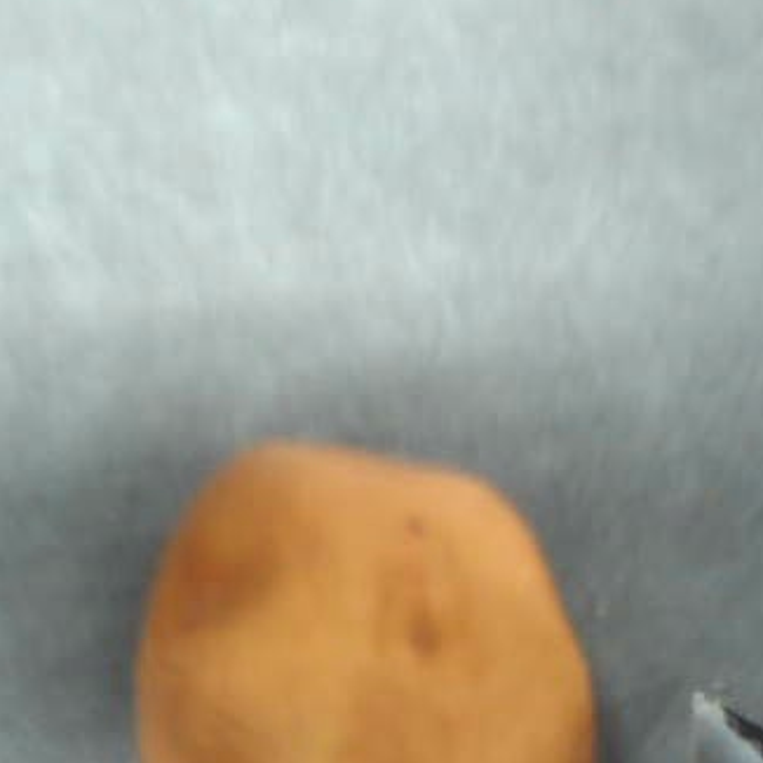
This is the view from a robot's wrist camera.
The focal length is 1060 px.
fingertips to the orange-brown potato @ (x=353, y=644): 19 mm
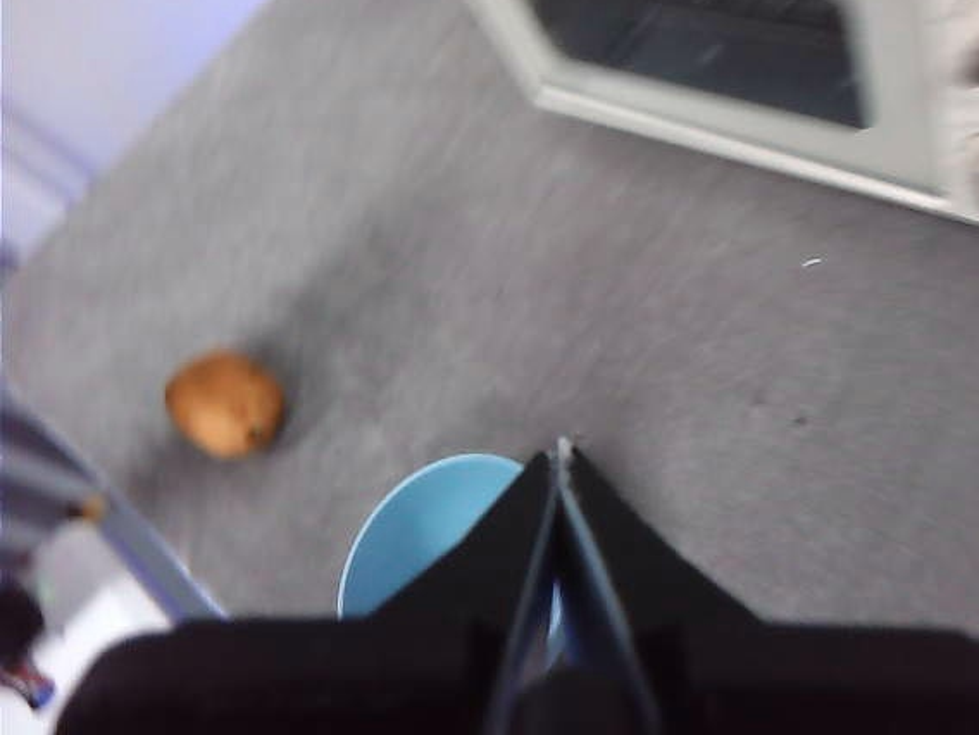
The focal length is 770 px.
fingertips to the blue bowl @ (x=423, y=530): 293 mm
